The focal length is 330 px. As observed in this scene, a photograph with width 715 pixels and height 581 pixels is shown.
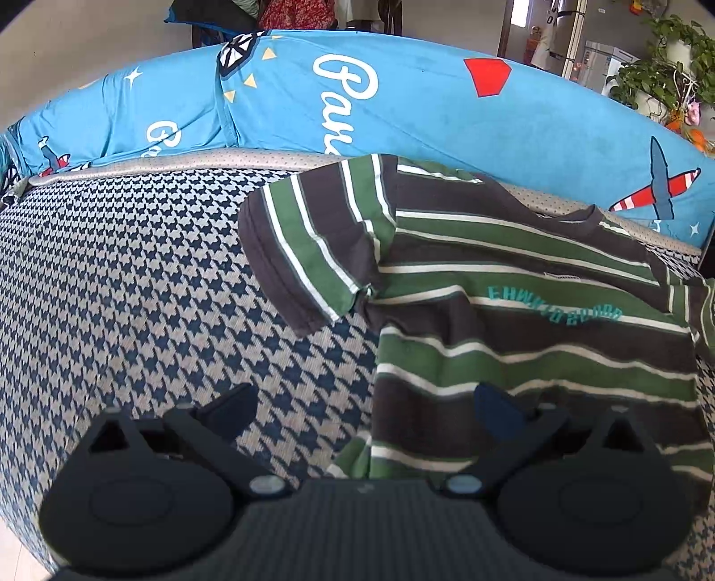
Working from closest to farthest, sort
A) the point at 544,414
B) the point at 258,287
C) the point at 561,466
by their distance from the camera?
the point at 561,466 < the point at 544,414 < the point at 258,287

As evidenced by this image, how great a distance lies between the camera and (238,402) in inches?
4.60

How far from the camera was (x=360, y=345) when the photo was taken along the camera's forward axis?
0.245 m

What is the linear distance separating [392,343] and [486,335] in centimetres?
7.5

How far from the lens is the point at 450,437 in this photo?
0.650 ft

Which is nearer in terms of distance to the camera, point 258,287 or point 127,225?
point 258,287

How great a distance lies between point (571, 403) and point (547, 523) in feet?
0.683

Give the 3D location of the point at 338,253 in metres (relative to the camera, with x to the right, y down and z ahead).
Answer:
(-0.024, -0.048, 0.284)

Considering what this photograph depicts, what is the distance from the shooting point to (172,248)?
0.298 meters

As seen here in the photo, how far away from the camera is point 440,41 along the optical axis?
273.8 cm

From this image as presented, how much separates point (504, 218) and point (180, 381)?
1.111ft

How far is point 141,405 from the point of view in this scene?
204mm

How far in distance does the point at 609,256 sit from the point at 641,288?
5.4 centimetres

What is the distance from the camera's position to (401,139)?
36.8 cm

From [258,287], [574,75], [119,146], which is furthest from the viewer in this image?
[574,75]

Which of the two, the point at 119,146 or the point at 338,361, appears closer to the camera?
the point at 338,361

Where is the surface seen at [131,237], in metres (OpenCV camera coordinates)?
(-0.269, -0.082, 0.308)

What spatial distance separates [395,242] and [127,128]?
0.490 meters

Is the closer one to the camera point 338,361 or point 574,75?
point 338,361

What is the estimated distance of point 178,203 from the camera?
0.342m

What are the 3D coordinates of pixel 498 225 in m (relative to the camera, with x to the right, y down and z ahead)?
(0.137, -0.086, 0.316)

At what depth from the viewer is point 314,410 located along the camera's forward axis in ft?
0.704

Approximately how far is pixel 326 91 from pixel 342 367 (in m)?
0.327
